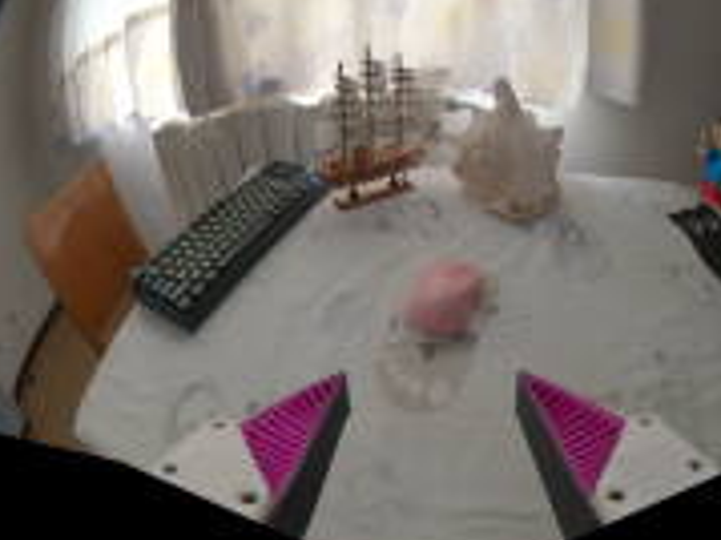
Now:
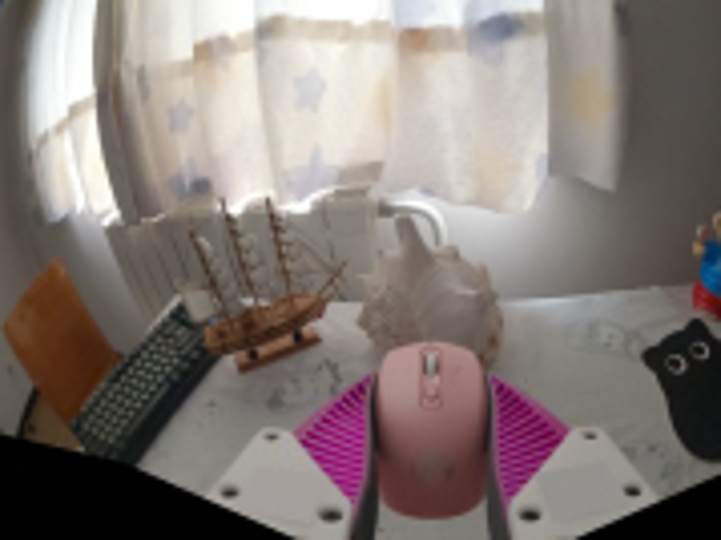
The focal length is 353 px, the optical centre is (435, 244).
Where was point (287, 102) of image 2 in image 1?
[379, 9]
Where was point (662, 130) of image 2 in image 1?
[671, 69]
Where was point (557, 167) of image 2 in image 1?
[591, 84]
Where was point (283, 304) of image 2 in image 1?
[390, 149]
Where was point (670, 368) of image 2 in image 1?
[690, 228]
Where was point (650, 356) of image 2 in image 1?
[674, 217]
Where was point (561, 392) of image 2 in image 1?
[614, 227]
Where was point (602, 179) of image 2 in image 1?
[625, 96]
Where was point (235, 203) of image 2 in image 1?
[313, 94]
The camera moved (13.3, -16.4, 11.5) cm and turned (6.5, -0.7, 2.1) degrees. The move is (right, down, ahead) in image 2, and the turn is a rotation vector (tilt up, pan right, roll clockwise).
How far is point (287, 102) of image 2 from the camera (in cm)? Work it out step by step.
Match in image 1: (379, 9)
Lens distortion: too large to triangulate
Depth by eye ≈ 54.2 cm
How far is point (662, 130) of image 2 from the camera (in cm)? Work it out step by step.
Match in image 1: (671, 69)
Lens distortion: too large to triangulate
Depth by eye ≈ 62.5 cm
